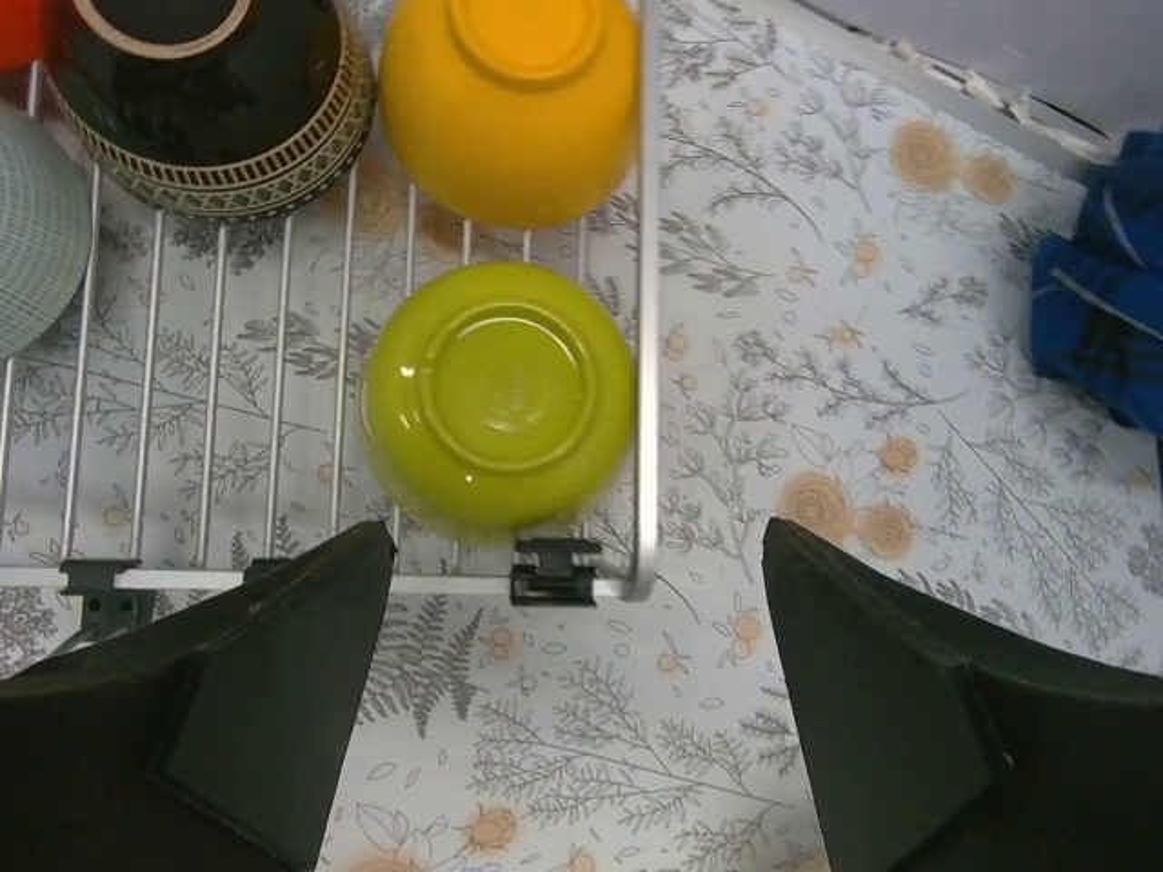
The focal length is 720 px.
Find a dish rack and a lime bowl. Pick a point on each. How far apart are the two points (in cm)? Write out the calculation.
Dish rack: at (119, 582), depth ≈ 23.4 cm
Lime bowl: at (498, 376), depth ≈ 23.5 cm
Difference across the image ≈ 14.3 cm
Depth difference = 23.5 − 23.4 = 0.1 cm
Total distance = √(difference across the image² + depth difference²) = √(14.3² + 0.1²) = 14.3 cm
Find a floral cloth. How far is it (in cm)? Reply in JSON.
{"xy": [854, 395], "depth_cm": 36.1}
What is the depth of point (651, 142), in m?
0.252
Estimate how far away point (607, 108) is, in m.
0.256
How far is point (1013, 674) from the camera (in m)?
0.069
